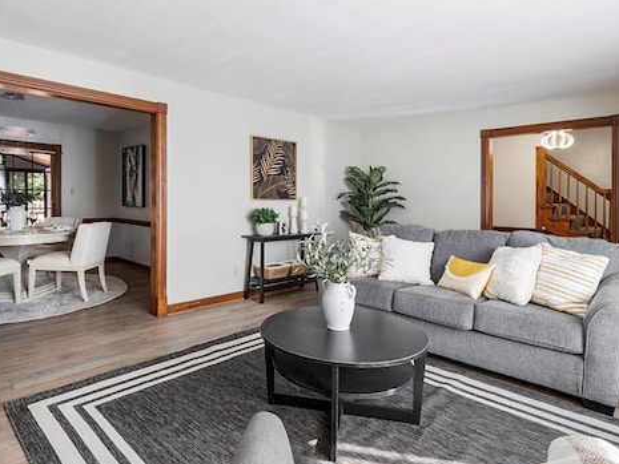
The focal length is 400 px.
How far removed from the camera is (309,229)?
552 centimetres

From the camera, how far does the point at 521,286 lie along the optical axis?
115 inches

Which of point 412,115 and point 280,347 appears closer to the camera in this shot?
point 280,347

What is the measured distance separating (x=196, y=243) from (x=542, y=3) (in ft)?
11.7

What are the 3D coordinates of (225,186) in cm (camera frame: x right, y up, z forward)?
(-98, 53, 458)

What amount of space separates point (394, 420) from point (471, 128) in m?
4.30

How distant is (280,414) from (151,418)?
70 centimetres

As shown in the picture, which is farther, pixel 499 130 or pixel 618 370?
pixel 499 130

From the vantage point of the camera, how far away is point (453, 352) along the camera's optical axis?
2.99 m

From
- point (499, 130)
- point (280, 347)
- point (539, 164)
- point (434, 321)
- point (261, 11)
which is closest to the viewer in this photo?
point (280, 347)

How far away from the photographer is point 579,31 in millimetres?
2815

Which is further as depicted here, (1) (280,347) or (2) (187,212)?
(2) (187,212)

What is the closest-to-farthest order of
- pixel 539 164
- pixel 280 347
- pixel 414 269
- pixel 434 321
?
1. pixel 280 347
2. pixel 434 321
3. pixel 414 269
4. pixel 539 164

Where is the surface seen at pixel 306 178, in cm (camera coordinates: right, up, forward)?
(-5, 76, 564)

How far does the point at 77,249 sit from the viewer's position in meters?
4.36

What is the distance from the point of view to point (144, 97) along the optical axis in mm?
3755

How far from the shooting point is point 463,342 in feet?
9.61

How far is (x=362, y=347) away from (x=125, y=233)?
19.8 ft

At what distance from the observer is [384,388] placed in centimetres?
202

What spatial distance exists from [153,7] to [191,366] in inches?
94.2

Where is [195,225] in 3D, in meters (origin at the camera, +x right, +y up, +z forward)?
(-1.25, 0.08, 4.28)

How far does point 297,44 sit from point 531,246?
7.77 feet

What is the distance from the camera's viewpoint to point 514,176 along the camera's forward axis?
7.16m
